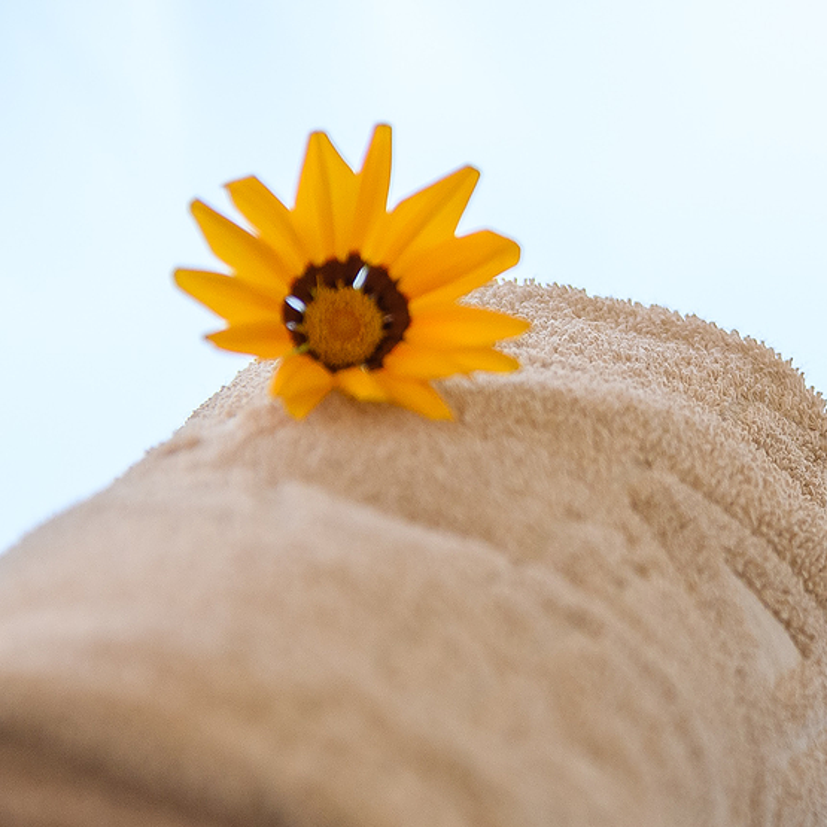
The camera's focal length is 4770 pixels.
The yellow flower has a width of 7.0 cm.
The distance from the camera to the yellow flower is 94.7 cm.
